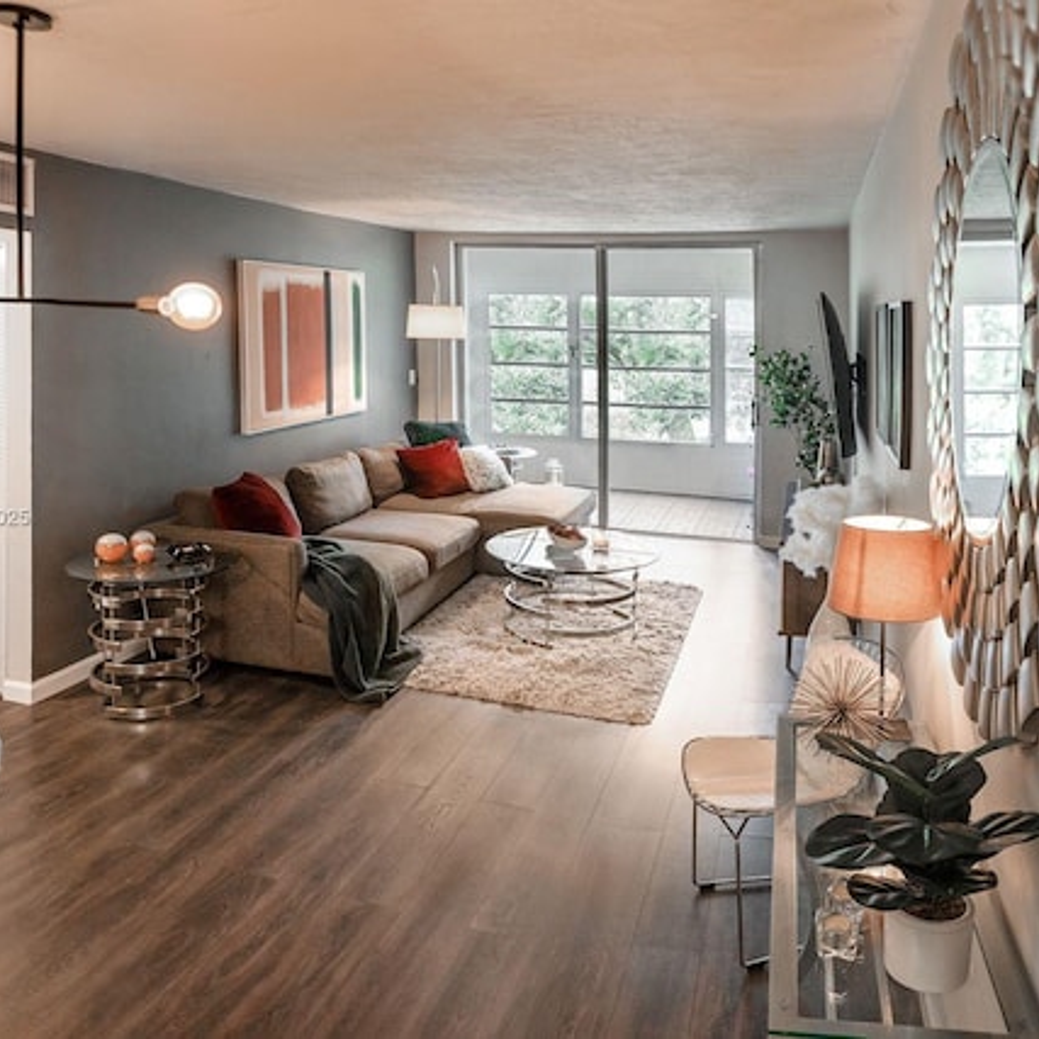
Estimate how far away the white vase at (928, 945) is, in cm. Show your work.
Edge pixels: (882, 950), (972, 950)
True size ≈ 12.3 cm
Size in pixels = 972 − 882 = 90 px
Focal length ≈ 1150 px
Distance from the camera = focal length × true size / size in pixels = 1150 × 12.3 / 90 = 157.2 cm
